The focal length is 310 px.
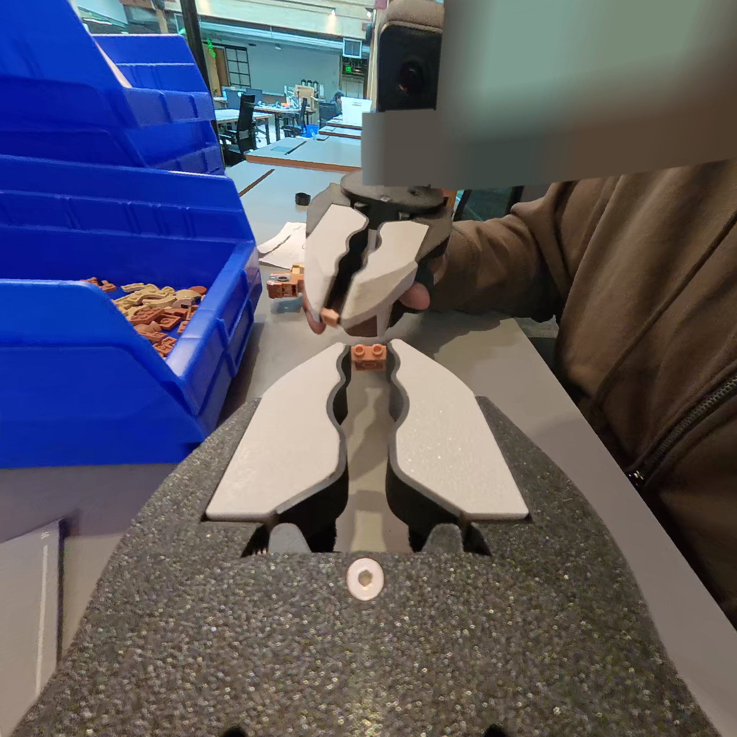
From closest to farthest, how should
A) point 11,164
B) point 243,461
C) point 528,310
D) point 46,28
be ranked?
point 243,461
point 46,28
point 11,164
point 528,310

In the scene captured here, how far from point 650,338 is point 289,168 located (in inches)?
64.41

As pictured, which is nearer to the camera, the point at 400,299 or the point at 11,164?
the point at 400,299

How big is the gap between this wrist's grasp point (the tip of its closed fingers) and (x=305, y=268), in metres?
0.059

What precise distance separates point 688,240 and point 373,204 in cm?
21.8

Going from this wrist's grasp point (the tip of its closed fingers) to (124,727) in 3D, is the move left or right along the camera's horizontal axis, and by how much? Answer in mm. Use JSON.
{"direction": "left", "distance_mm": 28}

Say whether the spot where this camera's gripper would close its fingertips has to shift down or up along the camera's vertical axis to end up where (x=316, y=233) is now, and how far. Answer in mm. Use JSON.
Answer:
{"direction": "up", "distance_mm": 68}

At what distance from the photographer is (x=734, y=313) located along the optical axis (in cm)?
18.5

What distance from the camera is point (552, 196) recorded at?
34.1cm

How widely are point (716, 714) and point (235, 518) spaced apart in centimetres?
22.6

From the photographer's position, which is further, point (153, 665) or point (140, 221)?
point (140, 221)

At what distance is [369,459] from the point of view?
0.705 ft

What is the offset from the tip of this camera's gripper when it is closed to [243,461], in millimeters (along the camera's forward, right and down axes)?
(-70, -29, 32)

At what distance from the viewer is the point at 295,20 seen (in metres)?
4.696

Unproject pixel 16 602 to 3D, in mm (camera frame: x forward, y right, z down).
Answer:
(137, -156, 104)

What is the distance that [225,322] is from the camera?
212 millimetres

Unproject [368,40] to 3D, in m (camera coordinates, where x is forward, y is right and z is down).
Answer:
(4.883, 0.003, -5.174)

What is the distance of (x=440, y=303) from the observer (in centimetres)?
36.4

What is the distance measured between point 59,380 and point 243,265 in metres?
0.156

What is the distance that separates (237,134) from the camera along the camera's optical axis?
10.949ft

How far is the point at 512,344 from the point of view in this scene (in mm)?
344

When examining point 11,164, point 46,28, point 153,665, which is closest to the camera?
point 153,665

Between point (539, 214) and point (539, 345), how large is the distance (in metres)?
0.154

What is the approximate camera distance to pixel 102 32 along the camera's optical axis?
4.624 m

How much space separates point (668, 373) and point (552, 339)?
18.5 cm

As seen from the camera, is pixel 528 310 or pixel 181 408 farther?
pixel 528 310

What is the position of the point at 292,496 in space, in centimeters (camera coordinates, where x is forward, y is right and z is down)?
(6.6, -1.6, 2.8)
